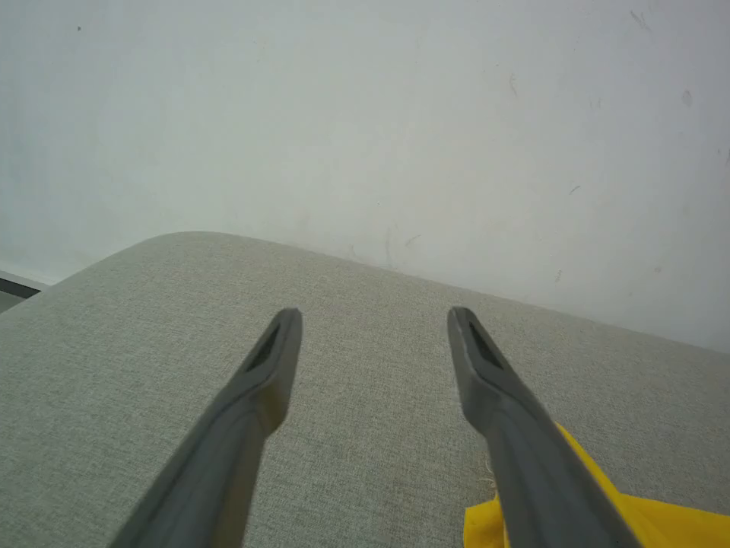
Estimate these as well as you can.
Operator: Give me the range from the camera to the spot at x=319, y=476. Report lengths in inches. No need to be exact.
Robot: 8
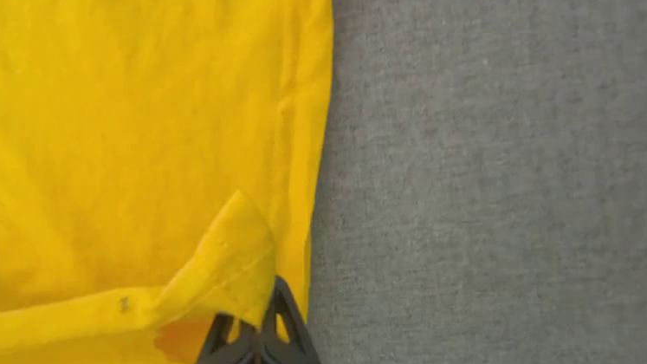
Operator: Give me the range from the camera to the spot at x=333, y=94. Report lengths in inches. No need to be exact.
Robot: 6
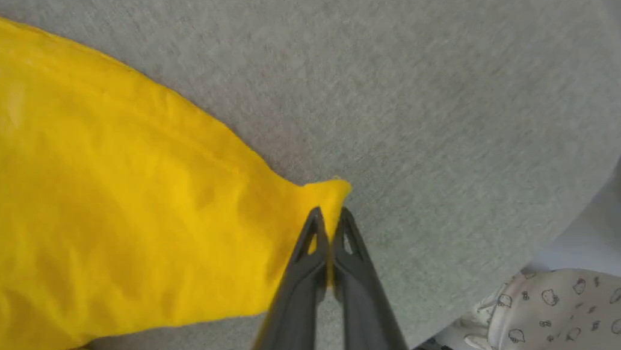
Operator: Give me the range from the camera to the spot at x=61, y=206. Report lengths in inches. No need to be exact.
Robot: 5
